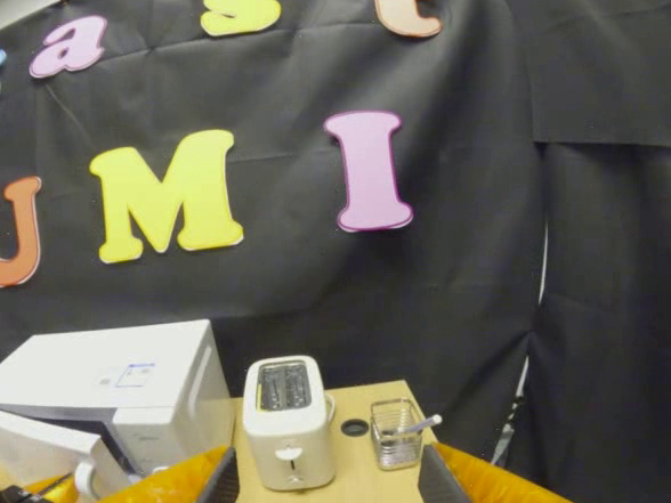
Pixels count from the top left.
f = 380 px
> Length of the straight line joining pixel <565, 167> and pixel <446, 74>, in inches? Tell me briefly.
Around 14.1 inches.
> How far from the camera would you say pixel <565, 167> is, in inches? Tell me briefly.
The depth is 27.7 inches.
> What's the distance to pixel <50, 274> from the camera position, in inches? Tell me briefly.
28.4 inches or so.
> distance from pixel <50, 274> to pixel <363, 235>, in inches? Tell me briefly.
My estimate is 31.1 inches.
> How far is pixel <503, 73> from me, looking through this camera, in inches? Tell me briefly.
Approximately 29.4 inches.
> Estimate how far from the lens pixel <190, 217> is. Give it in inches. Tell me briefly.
It's 30.9 inches away.
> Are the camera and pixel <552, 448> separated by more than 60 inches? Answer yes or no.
No
